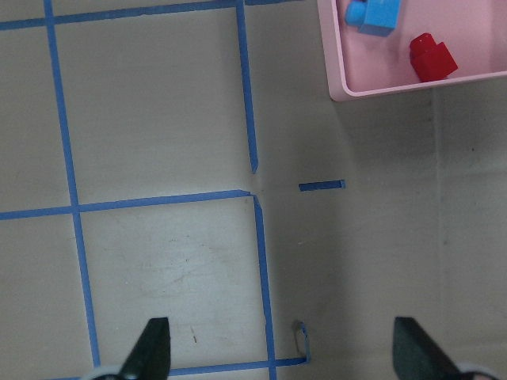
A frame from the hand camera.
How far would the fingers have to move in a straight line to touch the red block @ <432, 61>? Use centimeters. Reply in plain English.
The gap from the gripper tips to the red block @ <432, 61> is around 39.8 cm.
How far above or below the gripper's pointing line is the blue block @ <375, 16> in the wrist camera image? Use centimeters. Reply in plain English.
In the wrist camera image, the vertical offset of the blue block @ <375, 16> from the gripper's pointing line is 23.0 cm up.
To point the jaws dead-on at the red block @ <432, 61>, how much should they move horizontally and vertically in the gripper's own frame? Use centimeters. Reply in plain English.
In the tool frame, pointing the fingers straight at the red block @ <432, 61> calls for a shift of 19.4 cm right and 18.0 cm up.
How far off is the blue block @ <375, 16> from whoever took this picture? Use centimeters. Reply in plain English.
The distance from the camera to the blue block @ <375, 16> is 42.6 cm.
